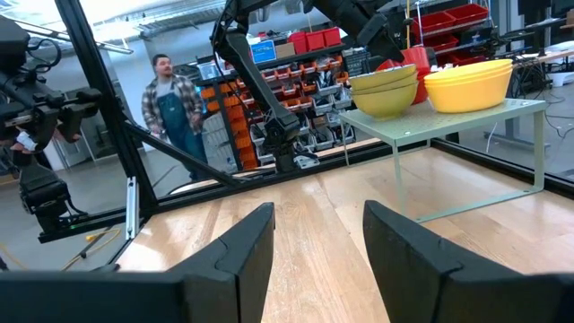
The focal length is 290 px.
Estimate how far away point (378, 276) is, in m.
0.09
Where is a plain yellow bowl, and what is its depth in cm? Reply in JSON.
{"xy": [381, 104], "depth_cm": 48.7}
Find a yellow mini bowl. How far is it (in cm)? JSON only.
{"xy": [471, 70], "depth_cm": 40.4}
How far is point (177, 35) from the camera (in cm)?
474.5
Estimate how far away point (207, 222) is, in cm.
60.6
